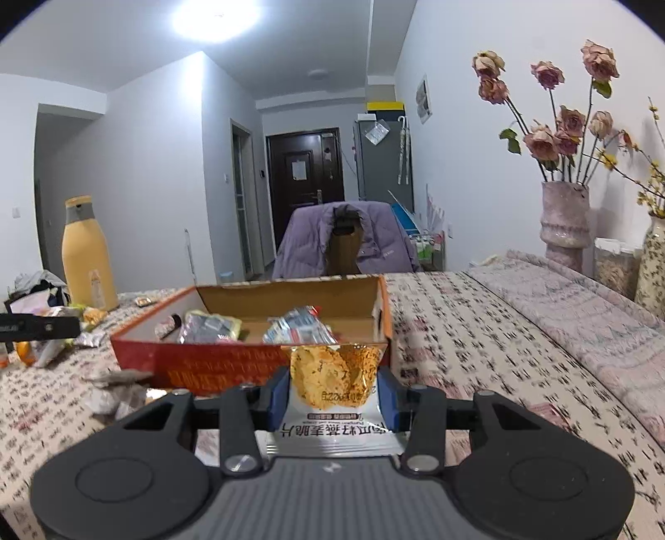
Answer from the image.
Q1. What's the straight distance from the spot at (x=425, y=143) over to the spot at (x=424, y=202)? Measure in metres. Round it.
A1. Around 0.5 m.

Q2. Which sits closer to the camera, the spot at (x=359, y=412) or the spot at (x=405, y=303), in this frame?
A2. The spot at (x=359, y=412).

Q3. If I'm looking through this camera, how far away is the spot at (x=424, y=202)? Measure in metres. Round it.
A3. Around 2.5 m.

